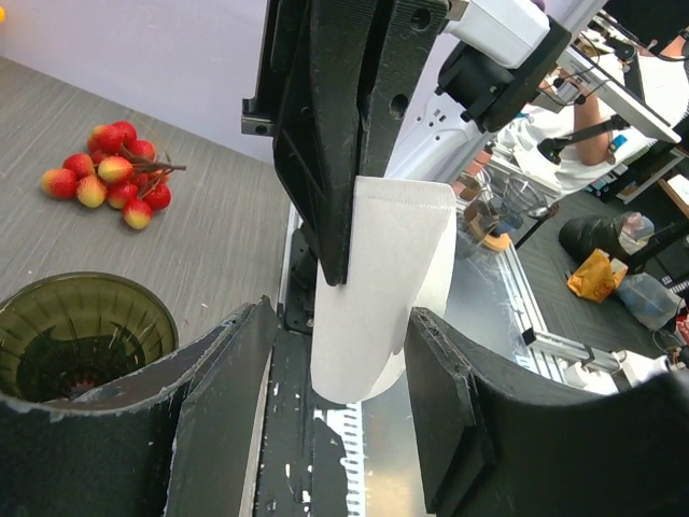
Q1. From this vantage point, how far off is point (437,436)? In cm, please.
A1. Somewhere near 10.1 cm.

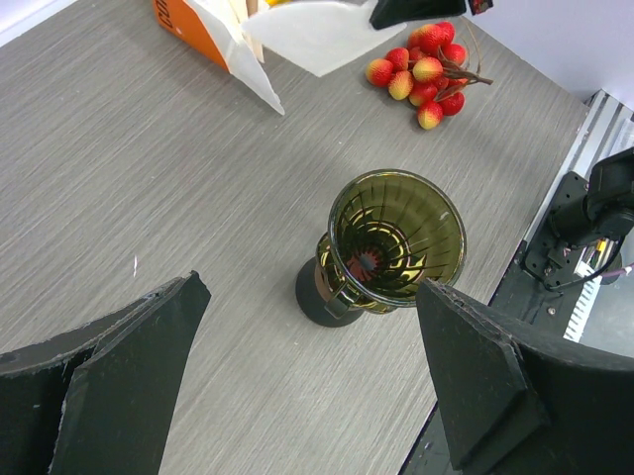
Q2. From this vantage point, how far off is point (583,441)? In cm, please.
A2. Somewhere near 6.3 cm.

